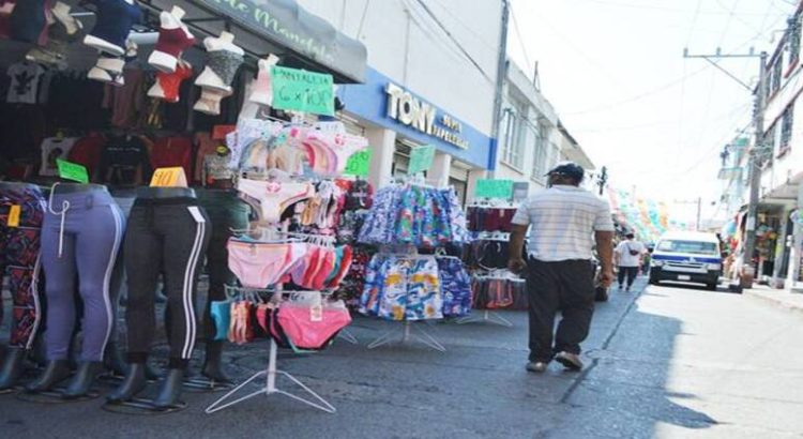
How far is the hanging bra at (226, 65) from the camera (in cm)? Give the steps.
Edge pixels: (205, 61), (243, 61)
Real size ~ 30.3 cm
Size in the image = 243 - 205 = 38 px
Focal length ~ 690 px
Distance = focal length * real size / size in the image = 690 * 30.3 / 38 = 550.2 cm
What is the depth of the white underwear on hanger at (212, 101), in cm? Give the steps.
Edge pixels: (216, 89), (205, 114)
Real size ~ 22.9 cm
Size in the image = sqrt((216 - 205)**2 + (114 - 89)**2) = 27 px
Distance = focal length * real size / size in the image = 690 * 22.9 / 27 = 585.2 cm
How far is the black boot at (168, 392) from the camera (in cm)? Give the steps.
Edge pixels: (169, 368), (169, 410)
Real size ~ 24.3 cm
Size in the image = 410 - 368 = 42 px
Distance = focal length * real size / size in the image = 690 * 24.3 / 42 = 399.2 cm
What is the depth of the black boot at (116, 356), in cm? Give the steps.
Edge pixels: (111, 340), (121, 377)
Real size ~ 25.3 cm
Size in the image = sqrt((121 - 111)**2 + (377 - 340)**2) = 38 px
Distance = focal length * real size / size in the image = 690 * 25.3 / 38 = 459.4 cm
